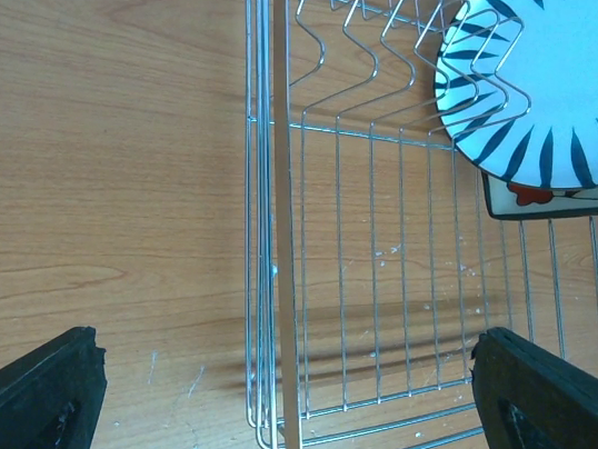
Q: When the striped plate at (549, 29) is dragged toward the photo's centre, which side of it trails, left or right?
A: Right
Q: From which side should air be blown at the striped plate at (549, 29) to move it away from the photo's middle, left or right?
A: Left
